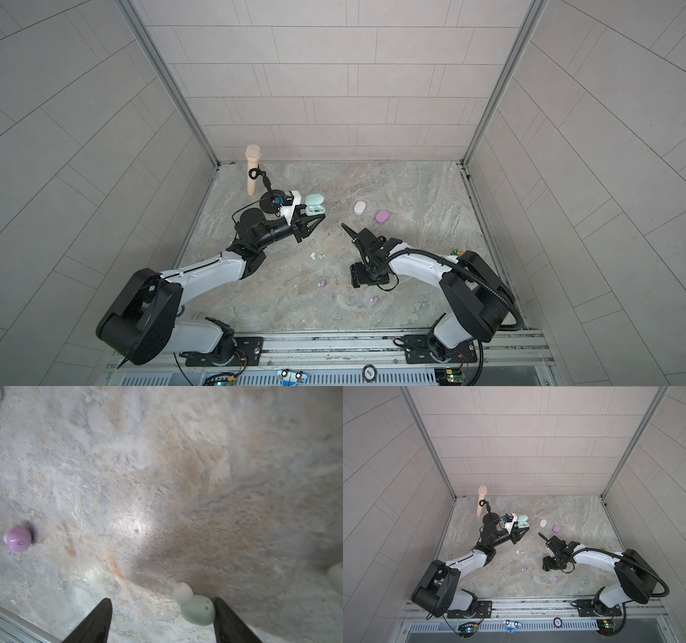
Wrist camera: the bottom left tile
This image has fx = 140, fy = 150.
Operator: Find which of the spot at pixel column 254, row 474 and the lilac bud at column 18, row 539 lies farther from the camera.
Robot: Looks like the lilac bud at column 18, row 539.
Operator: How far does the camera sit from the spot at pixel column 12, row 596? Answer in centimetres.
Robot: Looks like 16.1cm.
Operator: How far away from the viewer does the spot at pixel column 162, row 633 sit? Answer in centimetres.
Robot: Around 11.5cm.
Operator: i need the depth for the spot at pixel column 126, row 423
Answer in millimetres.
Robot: 76mm, roughly.
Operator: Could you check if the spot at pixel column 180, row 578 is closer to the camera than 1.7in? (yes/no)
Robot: no
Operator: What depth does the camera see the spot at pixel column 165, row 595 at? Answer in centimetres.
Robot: Its depth is about 10.2cm.
